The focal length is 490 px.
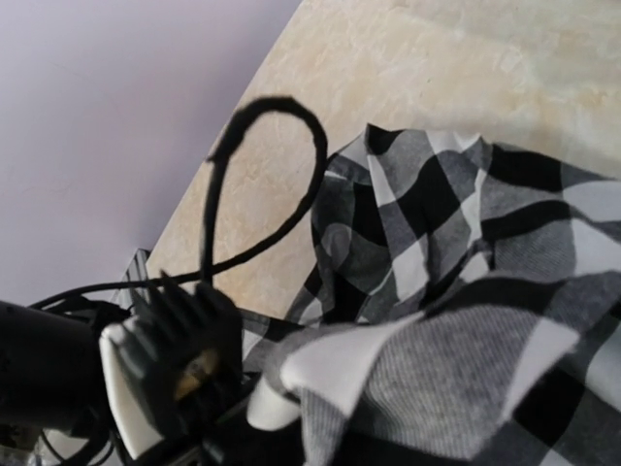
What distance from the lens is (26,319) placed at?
200mm

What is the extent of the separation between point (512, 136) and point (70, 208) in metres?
0.581

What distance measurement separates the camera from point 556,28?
28.9 cm

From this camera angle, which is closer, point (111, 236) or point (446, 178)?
point (446, 178)

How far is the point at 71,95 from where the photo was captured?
56.8 centimetres

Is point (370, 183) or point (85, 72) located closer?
point (370, 183)

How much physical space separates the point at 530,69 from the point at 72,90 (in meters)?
0.516

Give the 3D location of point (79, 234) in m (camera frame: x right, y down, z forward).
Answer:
(-0.327, 0.001, 0.677)

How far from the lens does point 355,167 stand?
34.9cm

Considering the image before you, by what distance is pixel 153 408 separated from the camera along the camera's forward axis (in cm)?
13.6

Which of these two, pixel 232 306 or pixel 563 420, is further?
pixel 563 420

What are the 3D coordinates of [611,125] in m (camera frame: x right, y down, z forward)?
(0.169, -0.059, 0.244)

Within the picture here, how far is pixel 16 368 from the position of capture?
18.5cm

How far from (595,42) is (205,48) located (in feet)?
1.539

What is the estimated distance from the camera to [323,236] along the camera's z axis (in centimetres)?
35.4

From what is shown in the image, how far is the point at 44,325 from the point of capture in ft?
0.671

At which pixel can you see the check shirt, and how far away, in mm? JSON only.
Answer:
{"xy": [437, 223], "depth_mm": 290}

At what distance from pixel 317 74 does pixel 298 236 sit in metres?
0.181

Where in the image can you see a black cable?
(275,104)
